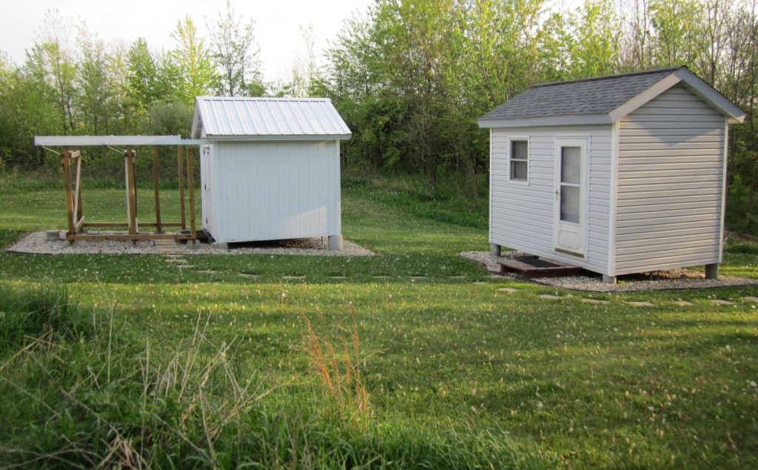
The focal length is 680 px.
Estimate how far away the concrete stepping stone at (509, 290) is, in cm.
1042.2
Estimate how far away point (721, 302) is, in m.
9.812
